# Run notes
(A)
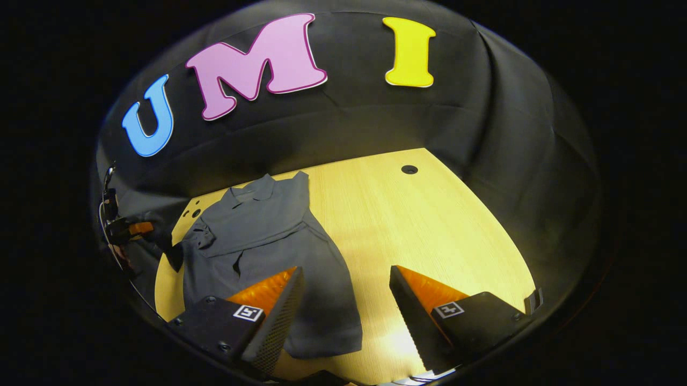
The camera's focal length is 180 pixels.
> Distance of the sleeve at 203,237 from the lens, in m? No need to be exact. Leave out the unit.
0.37
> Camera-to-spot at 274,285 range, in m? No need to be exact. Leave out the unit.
0.10
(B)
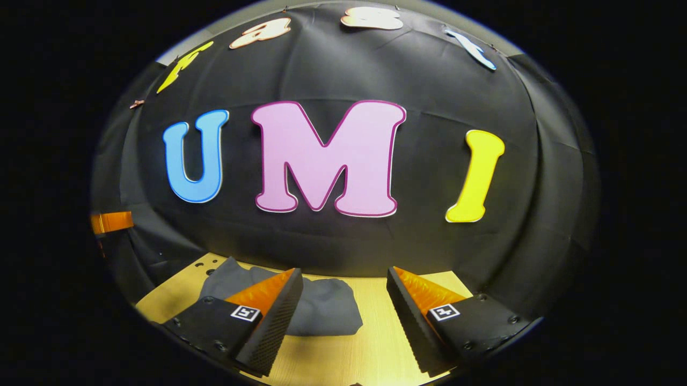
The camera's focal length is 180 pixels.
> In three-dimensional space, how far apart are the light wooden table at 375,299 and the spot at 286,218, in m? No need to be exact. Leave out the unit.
0.40
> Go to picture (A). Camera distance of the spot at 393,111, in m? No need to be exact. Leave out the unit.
0.44
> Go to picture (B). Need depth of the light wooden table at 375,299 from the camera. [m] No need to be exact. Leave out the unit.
0.46
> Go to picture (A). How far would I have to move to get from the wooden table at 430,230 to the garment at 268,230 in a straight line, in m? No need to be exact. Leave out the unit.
0.37
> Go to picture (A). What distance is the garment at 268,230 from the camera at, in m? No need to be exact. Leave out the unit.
0.39
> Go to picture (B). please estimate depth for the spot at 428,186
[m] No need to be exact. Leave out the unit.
0.38
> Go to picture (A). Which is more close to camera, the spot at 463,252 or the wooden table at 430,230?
spot at 463,252
